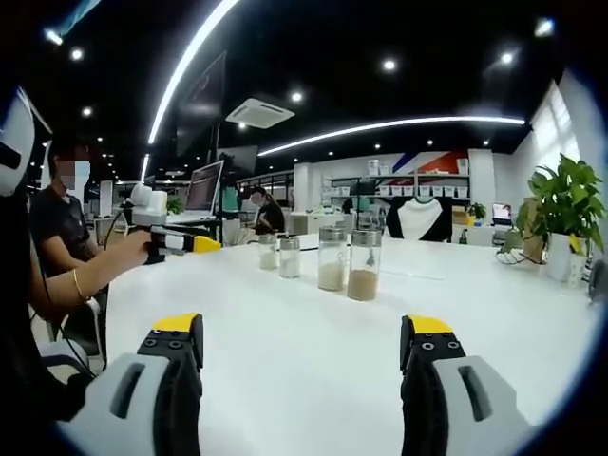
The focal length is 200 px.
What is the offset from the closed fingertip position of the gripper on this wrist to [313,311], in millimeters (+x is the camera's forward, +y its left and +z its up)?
(173, -8, -77)

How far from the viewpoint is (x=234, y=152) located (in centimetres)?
202.7

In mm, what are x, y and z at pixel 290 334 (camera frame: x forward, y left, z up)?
(234, 15, -139)

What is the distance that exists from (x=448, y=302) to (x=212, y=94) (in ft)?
3.26

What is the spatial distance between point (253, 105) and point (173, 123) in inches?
75.02

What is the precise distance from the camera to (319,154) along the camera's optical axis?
18.741 ft

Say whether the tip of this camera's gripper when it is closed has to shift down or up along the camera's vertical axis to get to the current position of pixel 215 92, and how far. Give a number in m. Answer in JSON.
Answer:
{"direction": "up", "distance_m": 0.595}

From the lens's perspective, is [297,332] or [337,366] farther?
[297,332]

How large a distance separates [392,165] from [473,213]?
3.19 metres

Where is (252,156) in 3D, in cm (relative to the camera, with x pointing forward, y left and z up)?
(201.4, 53.0, 76.8)

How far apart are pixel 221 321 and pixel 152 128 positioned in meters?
4.29

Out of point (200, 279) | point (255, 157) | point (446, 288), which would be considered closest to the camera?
point (446, 288)

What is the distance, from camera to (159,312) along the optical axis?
0.24 meters

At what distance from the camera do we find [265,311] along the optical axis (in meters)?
0.30

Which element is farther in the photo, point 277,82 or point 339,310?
point 277,82

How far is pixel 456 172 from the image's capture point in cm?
364.0

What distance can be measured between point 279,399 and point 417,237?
1.11 meters

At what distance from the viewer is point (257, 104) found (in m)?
2.59

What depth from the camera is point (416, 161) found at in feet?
14.52

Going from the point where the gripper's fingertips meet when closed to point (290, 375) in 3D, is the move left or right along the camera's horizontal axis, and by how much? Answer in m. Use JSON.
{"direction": "left", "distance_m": 0.023}

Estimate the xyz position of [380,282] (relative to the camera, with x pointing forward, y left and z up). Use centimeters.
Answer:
(41.0, -17.5, -12.2)

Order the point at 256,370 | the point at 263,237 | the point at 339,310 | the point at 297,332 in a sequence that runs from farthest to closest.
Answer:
the point at 263,237
the point at 339,310
the point at 297,332
the point at 256,370

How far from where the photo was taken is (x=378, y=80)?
227.9 centimetres

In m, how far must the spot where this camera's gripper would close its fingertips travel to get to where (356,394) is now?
0.10

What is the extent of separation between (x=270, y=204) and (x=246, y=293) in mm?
2209

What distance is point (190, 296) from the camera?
1.044 feet

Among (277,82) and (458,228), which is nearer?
(458,228)
